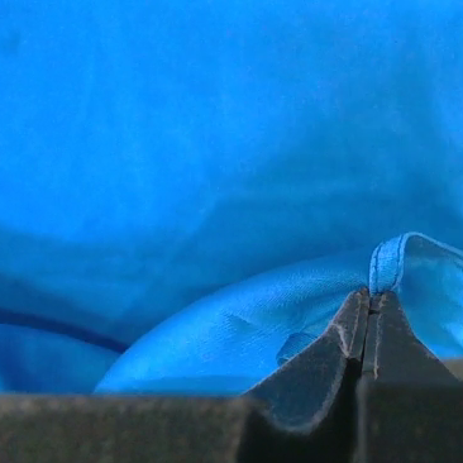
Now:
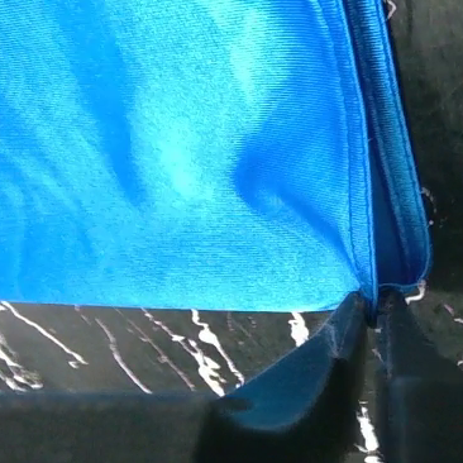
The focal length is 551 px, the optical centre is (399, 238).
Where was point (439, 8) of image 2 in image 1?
out of view
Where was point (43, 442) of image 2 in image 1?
on the gripper
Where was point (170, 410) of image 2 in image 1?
on the gripper
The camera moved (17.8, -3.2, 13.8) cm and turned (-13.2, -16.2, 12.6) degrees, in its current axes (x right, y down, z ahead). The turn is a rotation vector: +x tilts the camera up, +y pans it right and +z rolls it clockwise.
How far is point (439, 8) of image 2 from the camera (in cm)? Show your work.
Match in image 1: out of view, so can't triangulate
Depth ≈ 11.2 cm
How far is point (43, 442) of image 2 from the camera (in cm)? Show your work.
Match in image 1: it moves with the camera, so can't triangulate
Depth ≈ 3.1 cm
